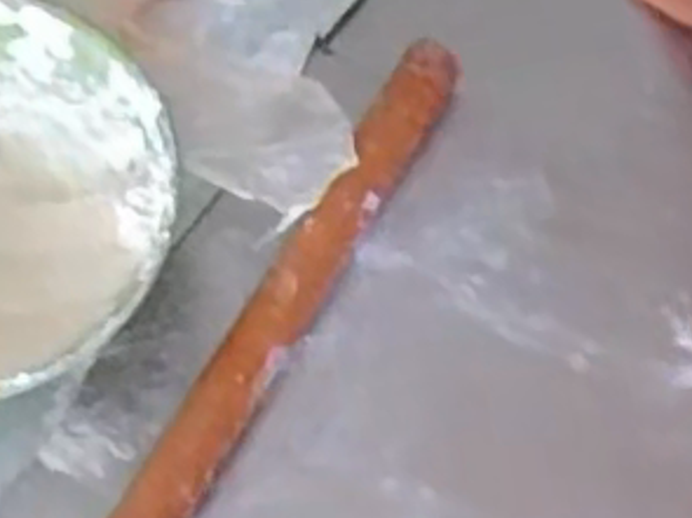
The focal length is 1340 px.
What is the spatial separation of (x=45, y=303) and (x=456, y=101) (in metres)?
0.203

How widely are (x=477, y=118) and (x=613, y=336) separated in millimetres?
116

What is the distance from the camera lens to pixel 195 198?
0.566m

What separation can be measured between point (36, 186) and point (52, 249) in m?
0.032

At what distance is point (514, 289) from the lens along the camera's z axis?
0.561 meters

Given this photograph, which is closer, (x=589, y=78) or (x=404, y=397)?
(x=404, y=397)

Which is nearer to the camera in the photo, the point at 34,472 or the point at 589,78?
the point at 34,472

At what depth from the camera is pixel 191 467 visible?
0.499m

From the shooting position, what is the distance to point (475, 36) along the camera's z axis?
2.011 ft

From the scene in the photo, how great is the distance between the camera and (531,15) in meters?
0.624

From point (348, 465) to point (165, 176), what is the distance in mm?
132

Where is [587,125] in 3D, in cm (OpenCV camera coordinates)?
(10.6, -5.9, 59.6)

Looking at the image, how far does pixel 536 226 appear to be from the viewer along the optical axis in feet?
1.889

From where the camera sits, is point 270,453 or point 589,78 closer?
point 270,453

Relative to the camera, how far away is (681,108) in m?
0.598

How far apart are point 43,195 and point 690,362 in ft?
0.892

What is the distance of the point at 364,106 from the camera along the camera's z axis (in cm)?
59.4

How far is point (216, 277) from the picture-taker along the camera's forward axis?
564 mm

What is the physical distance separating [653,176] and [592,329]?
0.079 m

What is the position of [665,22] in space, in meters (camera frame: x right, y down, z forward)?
(0.142, -0.105, 0.609)

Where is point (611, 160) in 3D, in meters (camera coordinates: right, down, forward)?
(0.115, -0.043, 0.589)
